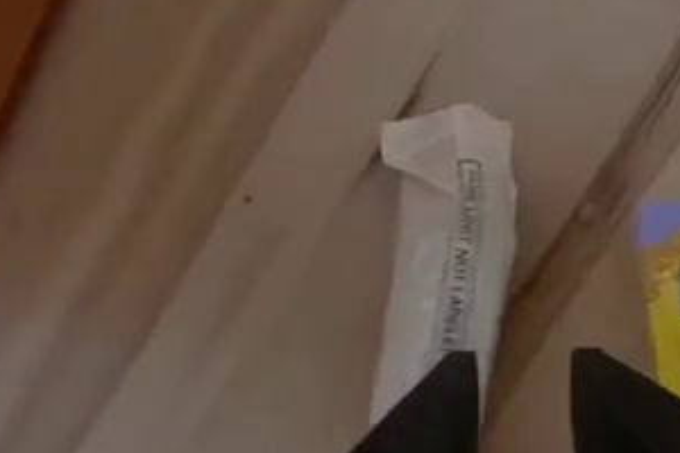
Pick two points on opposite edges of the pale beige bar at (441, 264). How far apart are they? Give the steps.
True size ≈ 2.2 cm
Opposite edges: (395, 263), (511, 266)
Size in the image = sqrt((511 - 395)^2 + (266 - 263)^2) = 116 px
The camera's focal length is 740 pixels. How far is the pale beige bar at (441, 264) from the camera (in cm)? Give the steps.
Distance from the camera = focal length * true size / size in the image = 740 * 2.2 / 116 = 14.0 cm
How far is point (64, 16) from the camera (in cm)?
15.5
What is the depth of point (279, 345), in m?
0.149
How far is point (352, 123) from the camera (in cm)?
14.7
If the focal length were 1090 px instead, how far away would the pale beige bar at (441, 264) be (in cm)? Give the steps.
Distance from the camera = focal length * true size / size in the image = 1090 * 2.2 / 116 = 20.7 cm
